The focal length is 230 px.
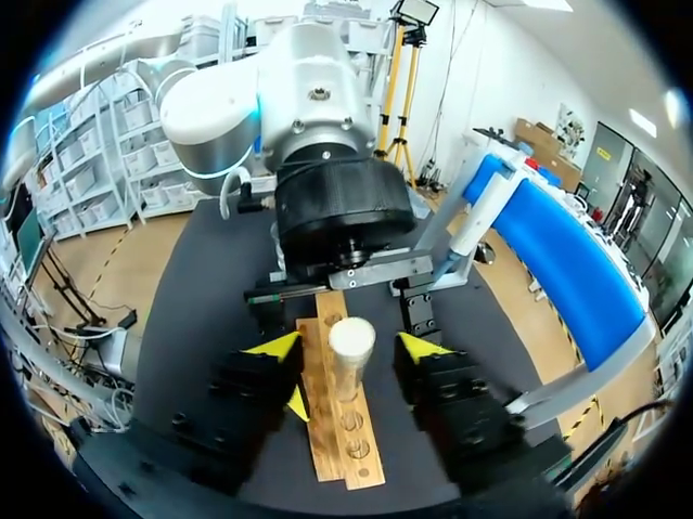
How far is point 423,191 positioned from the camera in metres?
2.40

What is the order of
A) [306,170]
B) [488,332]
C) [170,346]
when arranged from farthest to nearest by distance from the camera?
[488,332]
[170,346]
[306,170]

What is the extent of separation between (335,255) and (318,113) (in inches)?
4.05

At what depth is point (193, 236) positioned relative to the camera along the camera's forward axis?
0.47 m

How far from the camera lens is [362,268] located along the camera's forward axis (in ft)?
0.47

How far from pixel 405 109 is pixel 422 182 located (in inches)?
40.45

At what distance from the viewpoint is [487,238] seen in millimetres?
1898

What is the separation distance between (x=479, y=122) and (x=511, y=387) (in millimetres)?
2943

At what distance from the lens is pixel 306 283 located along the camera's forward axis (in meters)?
0.15

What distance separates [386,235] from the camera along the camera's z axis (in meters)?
0.11

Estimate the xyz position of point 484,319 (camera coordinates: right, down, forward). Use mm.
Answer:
(257, 114, 363)

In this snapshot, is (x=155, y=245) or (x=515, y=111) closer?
(x=155, y=245)

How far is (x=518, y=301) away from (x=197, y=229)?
1.95m

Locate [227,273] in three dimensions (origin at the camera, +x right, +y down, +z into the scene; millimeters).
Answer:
(-234, 29, 406)

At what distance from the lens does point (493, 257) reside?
1673 mm

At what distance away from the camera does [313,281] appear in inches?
6.08

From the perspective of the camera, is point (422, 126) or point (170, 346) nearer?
point (170, 346)
